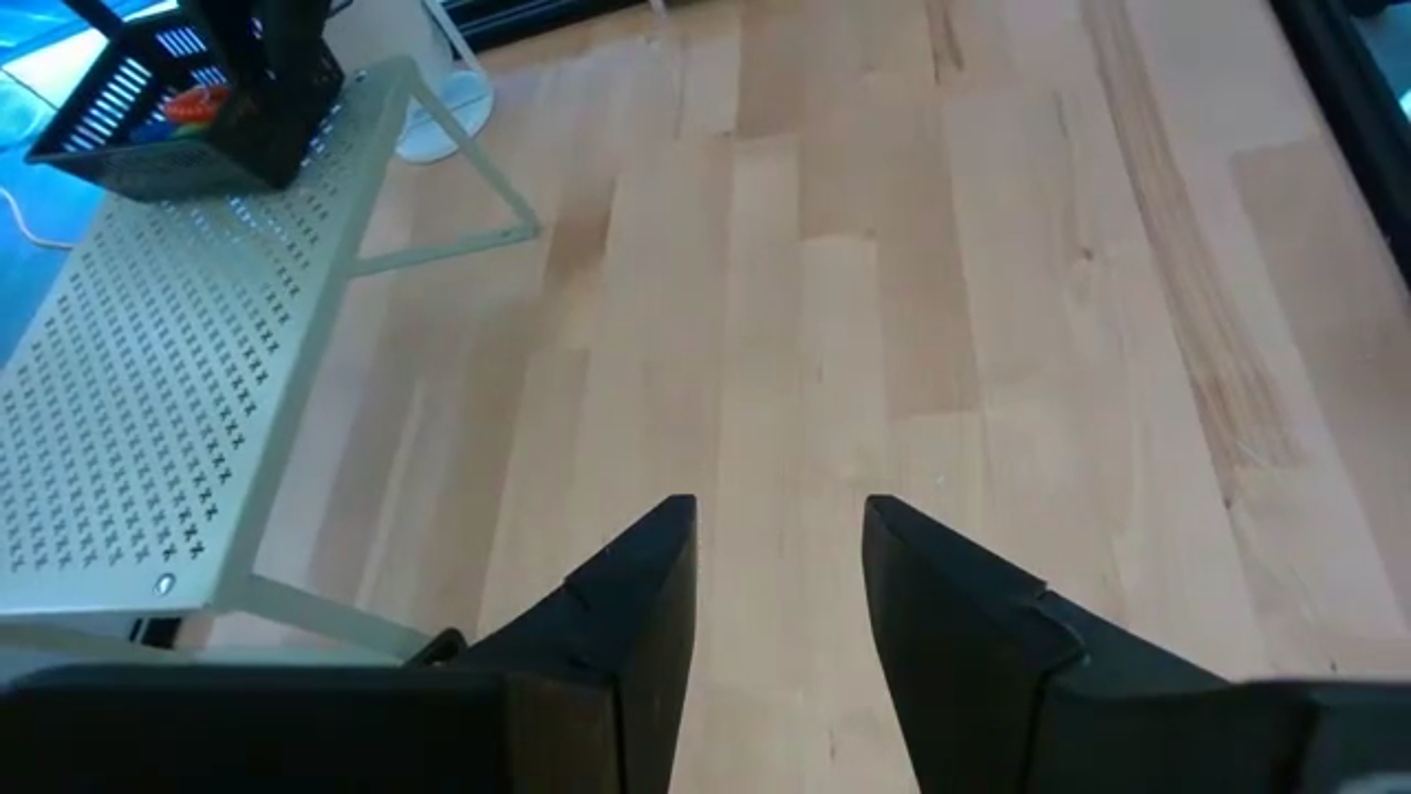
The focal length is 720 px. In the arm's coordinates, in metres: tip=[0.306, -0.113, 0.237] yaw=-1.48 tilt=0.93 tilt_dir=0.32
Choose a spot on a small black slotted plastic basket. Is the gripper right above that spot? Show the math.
Small black slotted plastic basket: at (237, 157)
Going straight down, the gripper lands at: (905, 727)
Offset right in the picture ≈ -0.291 m
Offset up in the picture ≈ 0.263 m
Picture right, in the arm's axes = (cos(yaw), sin(yaw)) = (cos(-1.48), sin(-1.48)) = (0.091, -0.996)
Picture up, in the arm's axes = (-sin(yaw), cos(yaw)) = (0.996, 0.091)
Move = offset right * picture right + offset up * picture up = -0.291 * (0.091, -0.996) + 0.263 * (0.996, 0.091) = (0.235, 0.314) m
New position = tip + move = (0.306, -0.113) + (0.235, 0.314) = (0.541, 0.201) m
Length of the move = sqrt(0.235^2 + 0.314^2) = 0.392 m
Lined up (within 0.02 m)? 0.392 >= 0.02, so no
